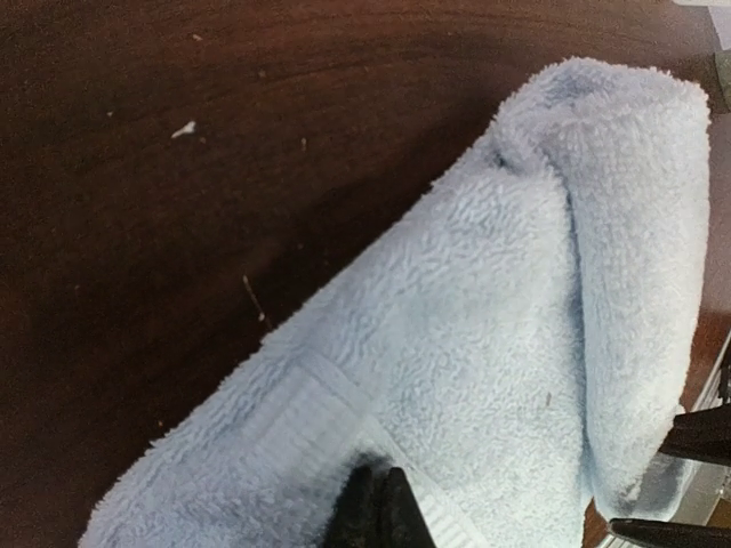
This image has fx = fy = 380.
Q1. More than 0.05 m between the camera and the surface at 326,375?
A1. Yes

Q2. More than 0.2 m between the camera and the surface at 627,435?
A2. No

Q3. More than 0.2 m between the camera and the surface at 310,120?
A3. No

Q4. More than 0.34 m between the camera and the surface at 615,31?
A4. No

Q5. More than 0.07 m between the camera and the surface at 500,379?
A5. Yes

